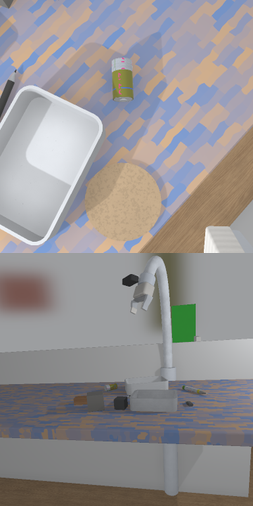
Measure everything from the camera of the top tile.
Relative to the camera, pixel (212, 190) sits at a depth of 1196mm.
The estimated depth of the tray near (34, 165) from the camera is 420mm.
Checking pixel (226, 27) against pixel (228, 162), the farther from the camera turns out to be pixel (228, 162).
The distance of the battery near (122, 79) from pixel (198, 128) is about 112mm.
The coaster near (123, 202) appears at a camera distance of 409mm.
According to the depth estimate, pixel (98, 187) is 412mm from the camera.
